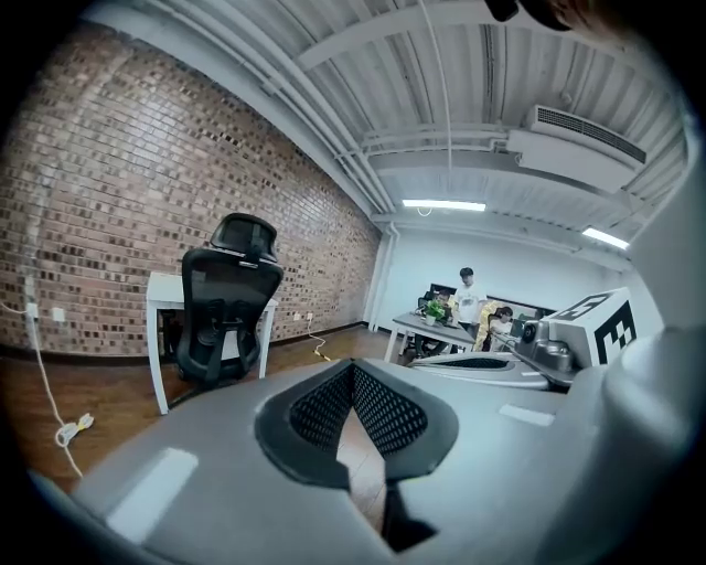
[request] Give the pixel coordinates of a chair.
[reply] (x=226, y=297)
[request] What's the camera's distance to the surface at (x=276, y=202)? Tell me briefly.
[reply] 155 cm or so.
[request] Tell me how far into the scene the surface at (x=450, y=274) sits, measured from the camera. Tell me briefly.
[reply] I'd estimate 328 cm.
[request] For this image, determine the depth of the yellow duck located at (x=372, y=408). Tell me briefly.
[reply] I don't see any yellow duck in this image.
